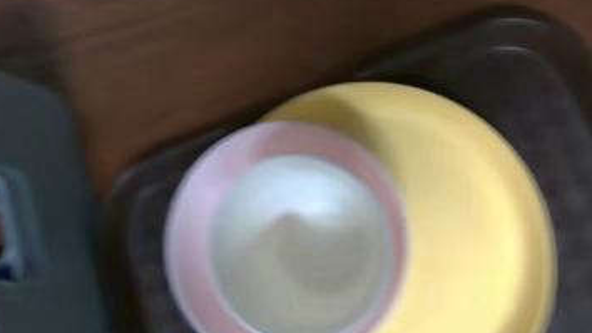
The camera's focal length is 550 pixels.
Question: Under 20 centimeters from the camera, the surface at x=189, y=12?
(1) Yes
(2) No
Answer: 2

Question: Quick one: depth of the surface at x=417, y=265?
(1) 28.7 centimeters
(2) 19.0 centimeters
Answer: 1

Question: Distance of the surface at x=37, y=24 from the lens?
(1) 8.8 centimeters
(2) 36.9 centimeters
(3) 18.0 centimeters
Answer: 2

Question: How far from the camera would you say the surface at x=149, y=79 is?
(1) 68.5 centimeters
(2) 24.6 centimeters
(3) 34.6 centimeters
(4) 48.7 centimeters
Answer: 3

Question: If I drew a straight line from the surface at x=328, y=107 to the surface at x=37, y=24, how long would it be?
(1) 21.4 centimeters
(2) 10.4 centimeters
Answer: 1

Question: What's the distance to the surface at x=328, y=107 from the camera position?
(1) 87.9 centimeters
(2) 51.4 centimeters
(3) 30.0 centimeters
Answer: 3

